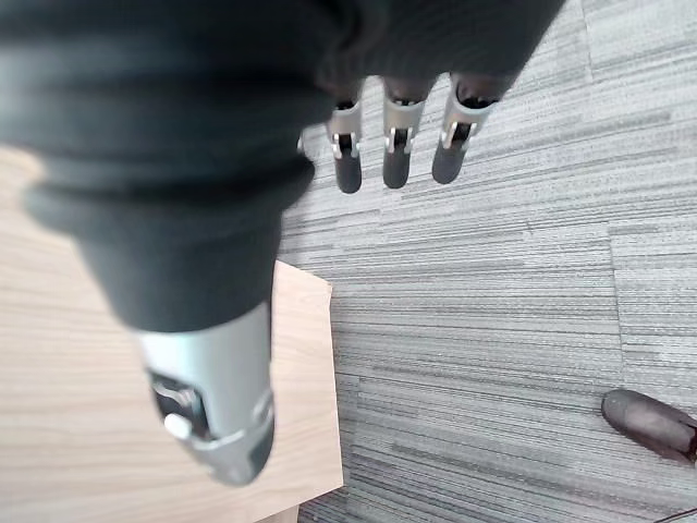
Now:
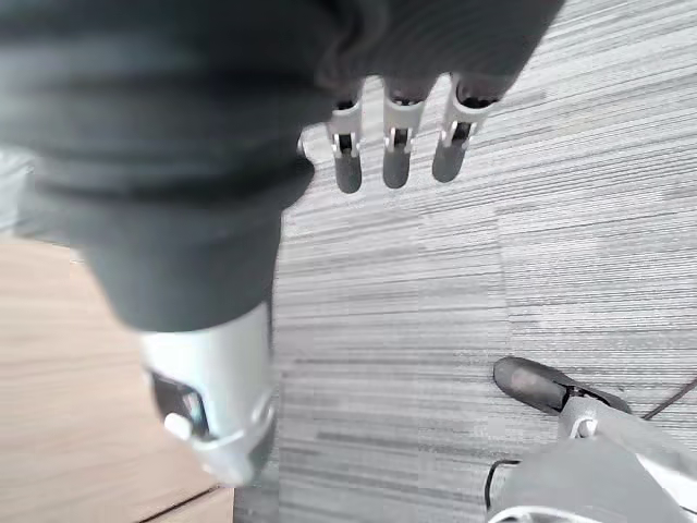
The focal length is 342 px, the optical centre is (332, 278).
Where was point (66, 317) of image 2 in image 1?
hidden
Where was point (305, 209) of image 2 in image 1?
[394, 219]
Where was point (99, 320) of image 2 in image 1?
hidden
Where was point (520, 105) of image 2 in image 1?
[639, 125]
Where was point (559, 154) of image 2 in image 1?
[685, 176]
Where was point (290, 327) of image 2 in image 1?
[368, 333]
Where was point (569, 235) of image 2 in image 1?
[696, 262]
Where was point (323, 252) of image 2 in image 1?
[409, 262]
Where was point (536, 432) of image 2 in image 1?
[650, 475]
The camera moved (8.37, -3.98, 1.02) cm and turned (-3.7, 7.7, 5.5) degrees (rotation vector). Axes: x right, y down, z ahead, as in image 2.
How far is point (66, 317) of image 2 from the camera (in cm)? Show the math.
Match in image 1: hidden, so can't triangulate
Depth by eye ≈ 53.0 cm
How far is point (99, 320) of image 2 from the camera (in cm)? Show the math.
Match in image 1: hidden, so can't triangulate
Depth by eye ≈ 57.1 cm
